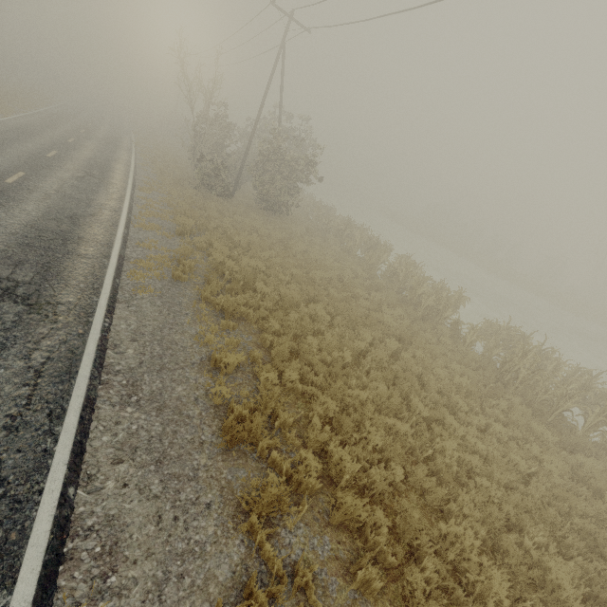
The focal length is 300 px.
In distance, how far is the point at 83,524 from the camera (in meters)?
3.65

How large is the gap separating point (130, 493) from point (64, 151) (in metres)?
20.6

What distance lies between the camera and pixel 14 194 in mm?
10156

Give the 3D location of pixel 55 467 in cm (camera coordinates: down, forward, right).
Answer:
(213, 395, -323)

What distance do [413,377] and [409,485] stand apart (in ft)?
10.8

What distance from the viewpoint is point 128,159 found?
21.8 m

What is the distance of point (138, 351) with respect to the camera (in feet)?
21.1

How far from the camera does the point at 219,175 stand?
20.0 m

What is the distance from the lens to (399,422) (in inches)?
267

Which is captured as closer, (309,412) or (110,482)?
(110,482)

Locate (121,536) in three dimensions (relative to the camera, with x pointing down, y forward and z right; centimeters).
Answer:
(284, 371, -222)

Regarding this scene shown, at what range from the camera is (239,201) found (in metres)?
23.2

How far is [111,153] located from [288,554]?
85.2 feet

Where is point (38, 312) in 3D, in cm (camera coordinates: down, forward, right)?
(18, 608, -531)

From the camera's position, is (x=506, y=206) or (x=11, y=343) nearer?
(x=11, y=343)

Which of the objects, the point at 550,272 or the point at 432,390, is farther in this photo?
the point at 550,272

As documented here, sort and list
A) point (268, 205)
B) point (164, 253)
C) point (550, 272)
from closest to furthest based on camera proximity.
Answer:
point (164, 253) → point (268, 205) → point (550, 272)

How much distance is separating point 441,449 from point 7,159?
19.1m

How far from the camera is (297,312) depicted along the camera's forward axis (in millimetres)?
10953

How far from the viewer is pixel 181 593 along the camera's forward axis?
3.46 meters

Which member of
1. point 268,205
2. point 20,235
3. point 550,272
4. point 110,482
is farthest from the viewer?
point 550,272
